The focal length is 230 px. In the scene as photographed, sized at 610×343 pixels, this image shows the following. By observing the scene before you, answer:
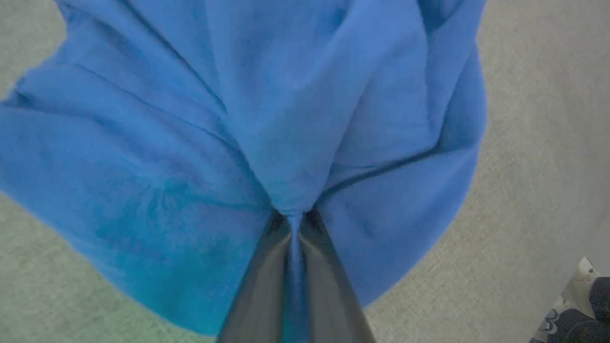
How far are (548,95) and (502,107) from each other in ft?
0.213

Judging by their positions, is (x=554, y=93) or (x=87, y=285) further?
(x=554, y=93)

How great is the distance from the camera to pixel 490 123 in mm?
166

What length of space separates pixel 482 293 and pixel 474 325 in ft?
0.065

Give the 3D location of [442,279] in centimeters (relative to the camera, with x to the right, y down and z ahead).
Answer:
(8.3, 6.7, 13.7)

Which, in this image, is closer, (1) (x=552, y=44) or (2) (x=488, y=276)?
(2) (x=488, y=276)

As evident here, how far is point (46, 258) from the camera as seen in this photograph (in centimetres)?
9.6

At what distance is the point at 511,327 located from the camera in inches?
5.83

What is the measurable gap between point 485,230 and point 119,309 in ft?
0.670

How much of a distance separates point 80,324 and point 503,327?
23.3cm

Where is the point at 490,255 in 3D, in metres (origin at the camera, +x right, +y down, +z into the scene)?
(0.122, 0.058, 0.149)

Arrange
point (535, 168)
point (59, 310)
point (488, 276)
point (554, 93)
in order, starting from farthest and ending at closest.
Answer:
point (554, 93), point (535, 168), point (488, 276), point (59, 310)

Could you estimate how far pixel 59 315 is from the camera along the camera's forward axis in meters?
0.092

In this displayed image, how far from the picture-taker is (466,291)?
0.462 feet

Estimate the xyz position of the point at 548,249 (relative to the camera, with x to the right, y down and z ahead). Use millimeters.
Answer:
(181, 62, 165)

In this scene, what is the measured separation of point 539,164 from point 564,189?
3.3 centimetres

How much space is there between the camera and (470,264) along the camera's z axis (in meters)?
0.144

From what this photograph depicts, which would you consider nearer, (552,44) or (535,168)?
(535,168)

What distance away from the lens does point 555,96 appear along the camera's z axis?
0.193 metres

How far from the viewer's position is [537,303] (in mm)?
157

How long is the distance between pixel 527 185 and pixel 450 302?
106 mm

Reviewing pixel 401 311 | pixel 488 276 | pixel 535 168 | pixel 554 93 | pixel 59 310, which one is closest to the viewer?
pixel 59 310

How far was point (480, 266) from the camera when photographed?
0.479 ft
